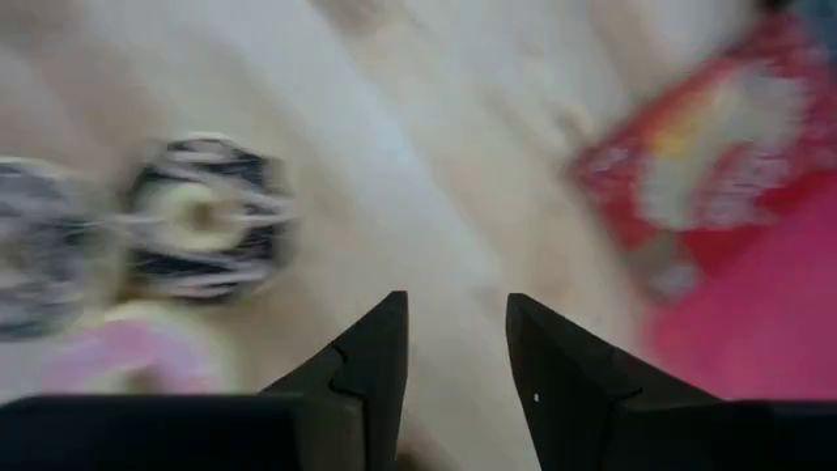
Relative to my fingertips, how far to the side is the pink-frosted donut (cm)? Left by 13.4 centimeters.
How far is the pink-frosted donut beyond where the jaws currently end, along the gripper axis (cm)? 6.7 centimeters.
Is moving up or moving down in the wrist cam view what aims the gripper at the pink-frosted donut? Down.
